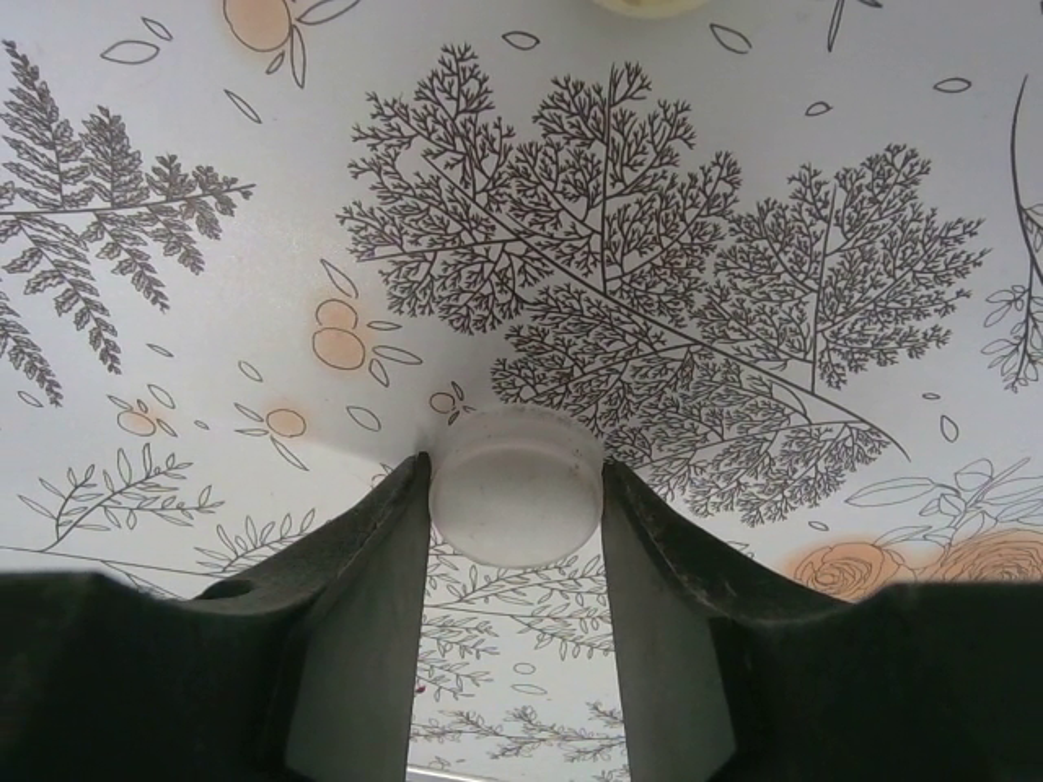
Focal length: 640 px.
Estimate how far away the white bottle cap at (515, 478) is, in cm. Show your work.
Real span ≈ 3.8 cm
Endpoints: (513, 568), (518, 407)
Span in the image = √((518 − 513)² + (568 − 407)²) = 161 px
Distance from the camera = focal length × real span / span in the image = 640 × 3.8 / 161 = 15.1 cm
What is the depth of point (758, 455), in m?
0.148
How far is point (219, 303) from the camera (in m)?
0.126
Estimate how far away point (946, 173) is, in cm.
11.2
